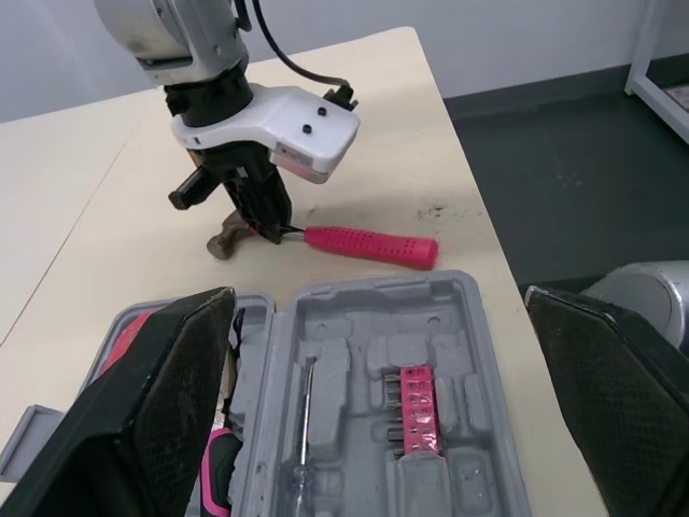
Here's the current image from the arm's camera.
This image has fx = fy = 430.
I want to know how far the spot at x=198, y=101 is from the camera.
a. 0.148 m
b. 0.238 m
b.
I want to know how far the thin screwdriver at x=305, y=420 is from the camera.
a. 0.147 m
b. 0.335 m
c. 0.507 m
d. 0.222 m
d.
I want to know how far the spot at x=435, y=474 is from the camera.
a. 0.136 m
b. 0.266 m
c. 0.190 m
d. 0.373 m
c.
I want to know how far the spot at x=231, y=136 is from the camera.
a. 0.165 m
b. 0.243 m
b.
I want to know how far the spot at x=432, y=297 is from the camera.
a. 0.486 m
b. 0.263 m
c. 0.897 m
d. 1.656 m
b.
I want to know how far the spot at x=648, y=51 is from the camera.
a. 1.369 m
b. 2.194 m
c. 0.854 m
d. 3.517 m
a.
